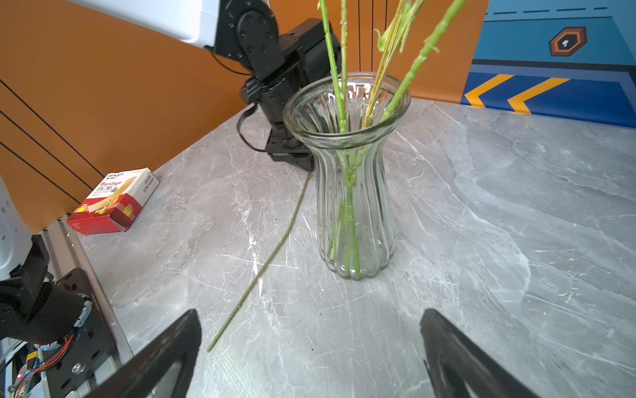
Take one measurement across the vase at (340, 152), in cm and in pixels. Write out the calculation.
True span ≈ 21.6 cm
Edges: (328, 267), (350, 73)
Apparent span = √((350 − 328)² + (267 − 73)²) = 195 px
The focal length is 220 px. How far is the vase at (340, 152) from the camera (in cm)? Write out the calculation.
Distance = focal length × true span / apparent span = 220 × 21.6 / 195 = 24.4 cm
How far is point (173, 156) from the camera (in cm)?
66.8
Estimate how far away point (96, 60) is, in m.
0.485
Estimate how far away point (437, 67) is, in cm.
53.9
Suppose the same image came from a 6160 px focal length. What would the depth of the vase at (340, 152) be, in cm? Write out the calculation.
Distance = focal length × true span / apparent span = 6160 × 21.6 / 195 = 682.3 cm
